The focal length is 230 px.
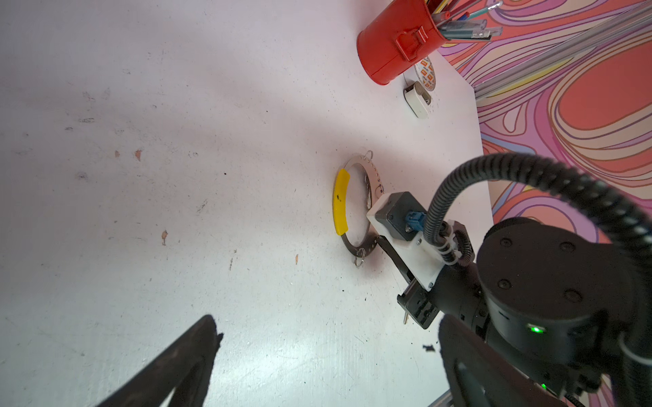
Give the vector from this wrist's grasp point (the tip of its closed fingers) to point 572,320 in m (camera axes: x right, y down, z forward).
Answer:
(0.118, 0.003, 0.015)

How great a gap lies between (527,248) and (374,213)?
0.349 ft

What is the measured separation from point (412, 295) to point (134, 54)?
0.317m

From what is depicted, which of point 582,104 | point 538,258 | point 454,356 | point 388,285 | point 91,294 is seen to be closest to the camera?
point 454,356

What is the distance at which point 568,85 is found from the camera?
629 mm

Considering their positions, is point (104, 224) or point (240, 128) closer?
point (104, 224)

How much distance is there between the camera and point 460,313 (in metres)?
0.207

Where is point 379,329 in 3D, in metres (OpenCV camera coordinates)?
(0.070, 0.166, 0.313)

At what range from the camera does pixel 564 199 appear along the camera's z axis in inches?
2.94

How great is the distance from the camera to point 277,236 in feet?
0.792

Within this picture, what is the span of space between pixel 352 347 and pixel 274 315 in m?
0.118

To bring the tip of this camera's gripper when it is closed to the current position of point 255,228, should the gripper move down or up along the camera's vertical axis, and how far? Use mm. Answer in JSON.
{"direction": "up", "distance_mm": 25}

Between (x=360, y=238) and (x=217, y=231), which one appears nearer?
(x=217, y=231)

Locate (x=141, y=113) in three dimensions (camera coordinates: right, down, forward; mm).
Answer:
(-151, -65, 184)

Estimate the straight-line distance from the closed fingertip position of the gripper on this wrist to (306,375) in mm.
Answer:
189

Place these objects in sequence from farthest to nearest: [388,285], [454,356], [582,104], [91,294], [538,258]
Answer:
[582,104] > [388,285] > [91,294] > [538,258] > [454,356]

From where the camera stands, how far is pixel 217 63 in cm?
22.9

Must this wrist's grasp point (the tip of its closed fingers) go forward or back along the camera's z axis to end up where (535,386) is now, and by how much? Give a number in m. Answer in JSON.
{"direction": "back", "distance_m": 0.033}

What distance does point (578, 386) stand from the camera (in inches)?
6.08

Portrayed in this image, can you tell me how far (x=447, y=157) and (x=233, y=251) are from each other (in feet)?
1.664

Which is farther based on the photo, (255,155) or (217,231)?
(255,155)

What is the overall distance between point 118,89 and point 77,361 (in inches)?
7.07

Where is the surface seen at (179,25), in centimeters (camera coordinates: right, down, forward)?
(-13.9, -15.2, 21.2)

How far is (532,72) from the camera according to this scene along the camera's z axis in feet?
2.259

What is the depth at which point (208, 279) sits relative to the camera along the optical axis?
19.6cm

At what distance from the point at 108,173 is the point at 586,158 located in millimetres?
927

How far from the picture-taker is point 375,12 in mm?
436
